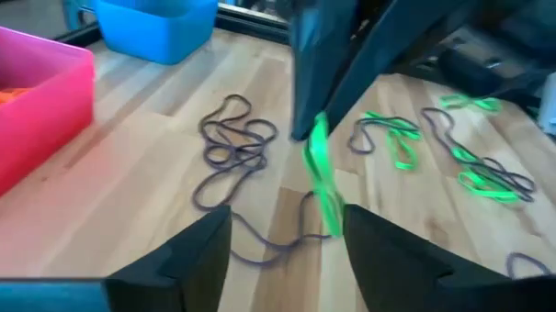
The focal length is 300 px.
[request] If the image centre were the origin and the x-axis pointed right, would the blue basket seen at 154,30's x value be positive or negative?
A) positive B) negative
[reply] B)
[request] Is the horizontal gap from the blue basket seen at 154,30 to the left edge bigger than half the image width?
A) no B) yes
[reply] A)
